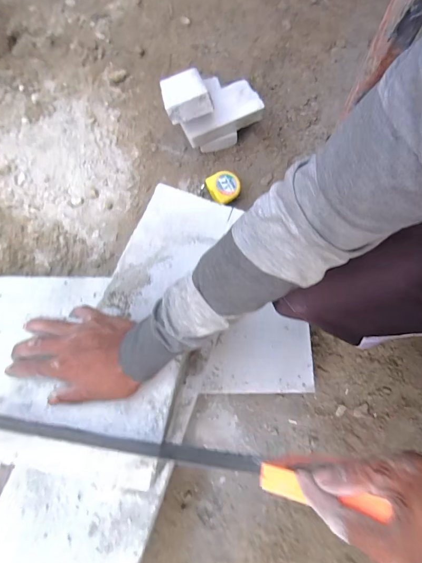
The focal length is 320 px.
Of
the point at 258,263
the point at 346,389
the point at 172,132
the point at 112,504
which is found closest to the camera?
the point at 258,263

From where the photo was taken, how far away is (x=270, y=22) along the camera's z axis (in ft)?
2.861

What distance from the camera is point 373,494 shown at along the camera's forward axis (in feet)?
0.998

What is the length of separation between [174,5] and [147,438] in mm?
1220

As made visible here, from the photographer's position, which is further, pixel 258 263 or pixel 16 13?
pixel 16 13

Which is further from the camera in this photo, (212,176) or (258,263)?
(212,176)

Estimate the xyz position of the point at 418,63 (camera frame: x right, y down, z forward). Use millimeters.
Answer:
(118, -125, 151)

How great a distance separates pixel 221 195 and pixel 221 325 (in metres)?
0.480

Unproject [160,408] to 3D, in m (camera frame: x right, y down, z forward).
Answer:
(-0.055, 0.140, 0.428)

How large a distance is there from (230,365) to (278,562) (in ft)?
1.010

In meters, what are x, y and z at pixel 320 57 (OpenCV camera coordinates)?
(0.337, -0.692, 0.841)

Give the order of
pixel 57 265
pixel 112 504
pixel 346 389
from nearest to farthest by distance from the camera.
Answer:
pixel 112 504, pixel 346 389, pixel 57 265

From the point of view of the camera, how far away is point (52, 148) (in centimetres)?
81.9

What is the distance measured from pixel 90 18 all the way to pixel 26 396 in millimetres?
1118

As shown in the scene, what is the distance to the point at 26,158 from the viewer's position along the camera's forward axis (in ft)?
2.684

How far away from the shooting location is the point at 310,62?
0.837 m

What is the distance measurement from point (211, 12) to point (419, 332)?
1.131 metres

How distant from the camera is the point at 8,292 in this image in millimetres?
647

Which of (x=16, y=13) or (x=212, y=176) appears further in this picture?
(x=16, y=13)

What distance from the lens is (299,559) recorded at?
608 mm

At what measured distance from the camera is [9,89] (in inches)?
34.91

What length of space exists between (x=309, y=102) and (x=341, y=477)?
0.851 meters

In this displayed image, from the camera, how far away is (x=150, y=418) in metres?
0.426
